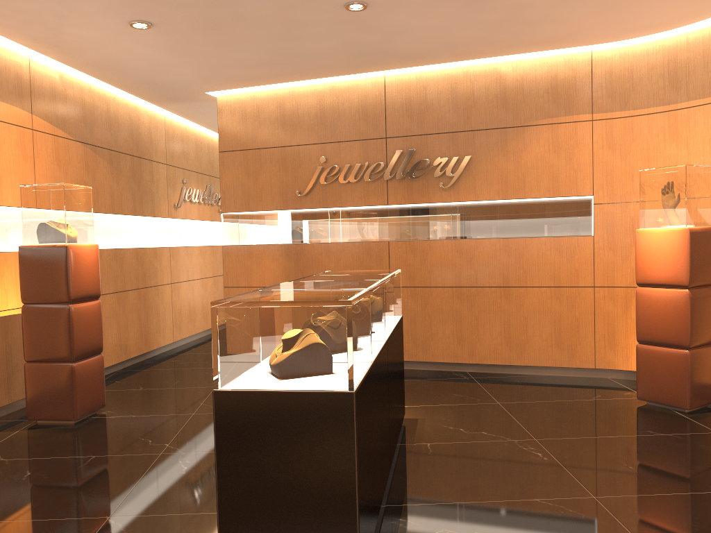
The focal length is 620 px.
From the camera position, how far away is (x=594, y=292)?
6.21m

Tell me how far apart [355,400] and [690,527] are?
189 cm

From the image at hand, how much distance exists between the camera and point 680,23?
5450 millimetres

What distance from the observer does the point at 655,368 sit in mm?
5128

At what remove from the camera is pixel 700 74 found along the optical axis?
5.53 metres

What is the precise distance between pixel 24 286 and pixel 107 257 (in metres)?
1.98

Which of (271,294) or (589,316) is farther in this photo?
(589,316)

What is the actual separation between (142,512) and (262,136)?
4.92m

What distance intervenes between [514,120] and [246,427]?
487 cm

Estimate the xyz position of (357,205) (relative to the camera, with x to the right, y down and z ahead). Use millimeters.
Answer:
(20, -691, 7001)

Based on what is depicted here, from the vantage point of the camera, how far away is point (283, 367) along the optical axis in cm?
254

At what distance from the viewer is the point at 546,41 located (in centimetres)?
586

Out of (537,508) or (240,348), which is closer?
(240,348)

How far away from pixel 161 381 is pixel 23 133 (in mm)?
2829

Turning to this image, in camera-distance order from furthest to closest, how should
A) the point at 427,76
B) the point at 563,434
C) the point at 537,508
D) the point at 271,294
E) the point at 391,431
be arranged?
the point at 427,76 → the point at 563,434 → the point at 391,431 → the point at 537,508 → the point at 271,294

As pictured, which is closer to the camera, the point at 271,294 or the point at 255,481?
the point at 255,481

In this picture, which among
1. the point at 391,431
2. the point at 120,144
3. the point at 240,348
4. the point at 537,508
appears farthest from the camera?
the point at 120,144

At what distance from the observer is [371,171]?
6884 mm

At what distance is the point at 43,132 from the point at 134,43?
1319 millimetres

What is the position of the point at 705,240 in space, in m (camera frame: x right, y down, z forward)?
(2.83, -0.21, 4.97)

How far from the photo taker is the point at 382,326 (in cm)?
355

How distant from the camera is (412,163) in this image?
6.76m

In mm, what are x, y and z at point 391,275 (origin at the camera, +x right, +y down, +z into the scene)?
(248, 59, 4191)
